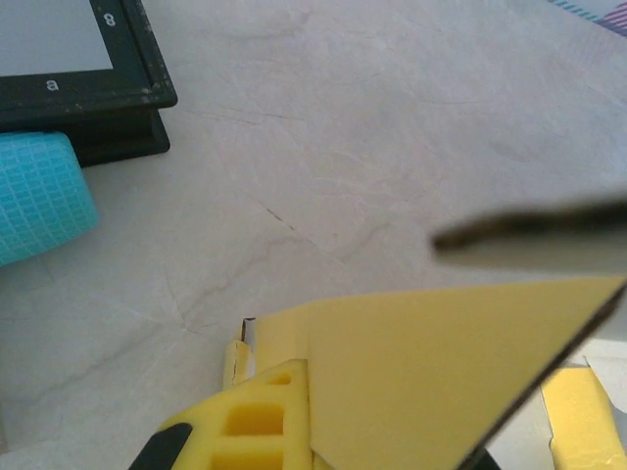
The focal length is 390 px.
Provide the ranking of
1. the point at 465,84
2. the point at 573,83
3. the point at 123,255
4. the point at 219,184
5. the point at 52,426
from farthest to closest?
the point at 573,83 → the point at 465,84 → the point at 219,184 → the point at 123,255 → the point at 52,426

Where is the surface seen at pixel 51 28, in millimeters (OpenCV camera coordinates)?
(-91, -74, 136)

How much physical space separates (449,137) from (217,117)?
0.159 metres

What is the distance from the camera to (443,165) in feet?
0.835

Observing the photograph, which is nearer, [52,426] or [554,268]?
[52,426]

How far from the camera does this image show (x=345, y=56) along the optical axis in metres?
0.247

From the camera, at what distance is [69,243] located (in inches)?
6.16

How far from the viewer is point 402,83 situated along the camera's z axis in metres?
0.261

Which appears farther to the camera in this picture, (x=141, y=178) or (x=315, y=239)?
(x=315, y=239)

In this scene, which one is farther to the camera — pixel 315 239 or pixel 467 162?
pixel 467 162

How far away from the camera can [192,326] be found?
0.545 ft

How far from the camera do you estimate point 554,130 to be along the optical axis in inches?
12.56

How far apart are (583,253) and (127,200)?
12.25 inches

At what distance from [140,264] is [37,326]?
43 millimetres

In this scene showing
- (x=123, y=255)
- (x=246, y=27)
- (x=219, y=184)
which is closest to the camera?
(x=123, y=255)

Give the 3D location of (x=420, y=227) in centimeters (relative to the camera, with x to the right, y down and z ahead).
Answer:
(6.8, -0.5, 23.2)

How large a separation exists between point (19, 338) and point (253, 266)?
9.5 cm

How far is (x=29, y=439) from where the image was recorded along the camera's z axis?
13.5 centimetres

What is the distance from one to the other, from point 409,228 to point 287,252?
0.080 m

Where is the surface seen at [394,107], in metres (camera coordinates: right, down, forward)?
(0.057, -0.085, 0.252)

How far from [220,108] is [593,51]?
0.401m

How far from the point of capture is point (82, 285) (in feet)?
0.505

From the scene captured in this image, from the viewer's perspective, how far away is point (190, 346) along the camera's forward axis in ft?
0.537
